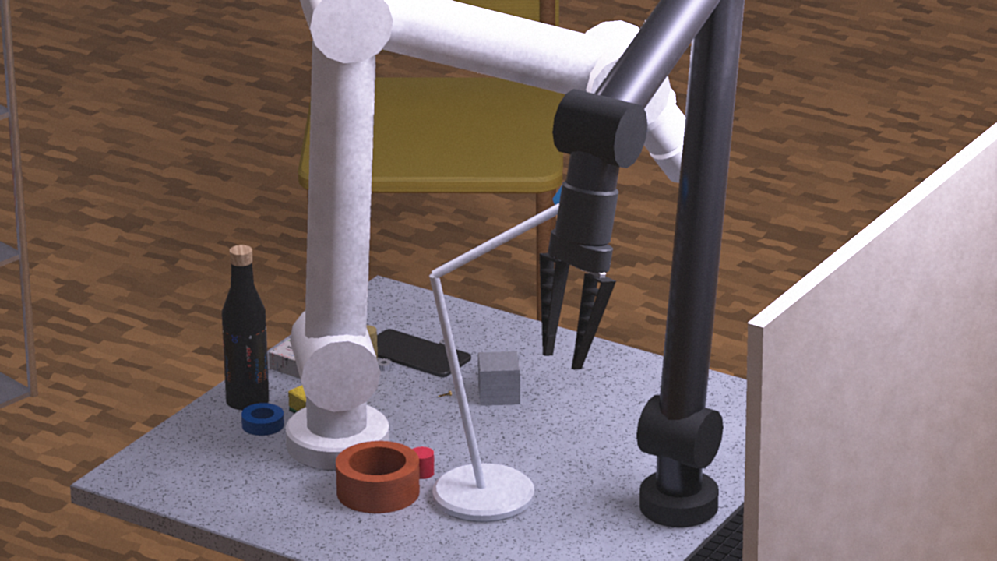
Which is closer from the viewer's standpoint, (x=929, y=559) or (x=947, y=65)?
(x=929, y=559)

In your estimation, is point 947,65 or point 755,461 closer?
point 755,461

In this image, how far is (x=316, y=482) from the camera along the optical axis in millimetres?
5058

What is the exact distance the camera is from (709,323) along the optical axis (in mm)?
4866

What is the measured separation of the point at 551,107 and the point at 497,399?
1.40 metres

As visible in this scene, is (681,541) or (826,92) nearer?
(681,541)

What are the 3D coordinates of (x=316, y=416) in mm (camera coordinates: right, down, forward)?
(-242, 181, 5088)

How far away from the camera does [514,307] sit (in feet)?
22.62

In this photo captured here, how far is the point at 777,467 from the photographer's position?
14.562 ft

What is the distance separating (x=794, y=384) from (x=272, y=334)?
2498 millimetres

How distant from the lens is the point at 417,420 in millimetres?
5208

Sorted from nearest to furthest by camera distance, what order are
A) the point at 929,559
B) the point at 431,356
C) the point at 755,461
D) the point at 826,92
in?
the point at 755,461, the point at 929,559, the point at 431,356, the point at 826,92

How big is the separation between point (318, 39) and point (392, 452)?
0.58 m

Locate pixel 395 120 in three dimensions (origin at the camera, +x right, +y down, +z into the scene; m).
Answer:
(-0.176, -0.273, 6.514)

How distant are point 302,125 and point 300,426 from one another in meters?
2.54

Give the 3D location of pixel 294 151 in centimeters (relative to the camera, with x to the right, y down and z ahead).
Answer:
(-40.0, -25.3, 750.1)

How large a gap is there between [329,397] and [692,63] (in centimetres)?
69.1

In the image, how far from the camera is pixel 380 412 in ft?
16.92

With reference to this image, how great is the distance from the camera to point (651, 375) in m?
5.32

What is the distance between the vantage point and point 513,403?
206.45 inches

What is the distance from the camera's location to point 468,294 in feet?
22.77

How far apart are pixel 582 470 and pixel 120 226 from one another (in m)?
2.31

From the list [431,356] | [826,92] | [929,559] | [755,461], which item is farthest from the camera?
[826,92]
